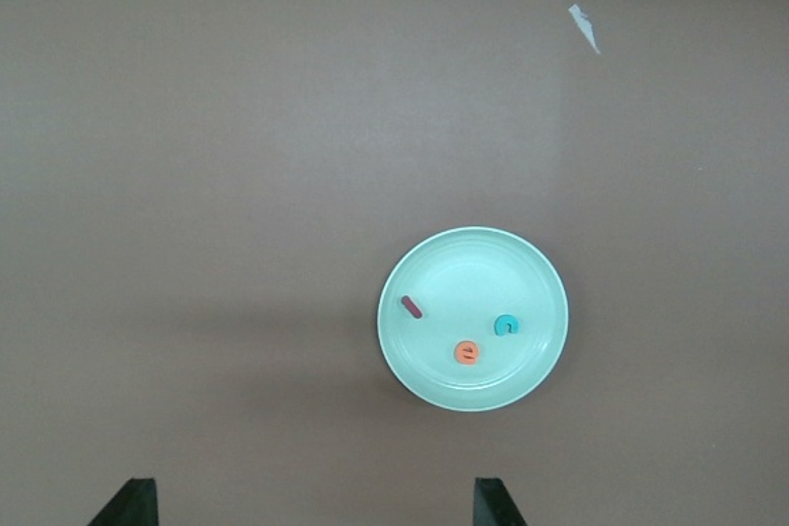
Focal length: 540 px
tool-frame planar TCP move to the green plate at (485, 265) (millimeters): right by 153, up by 50
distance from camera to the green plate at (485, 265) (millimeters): 569
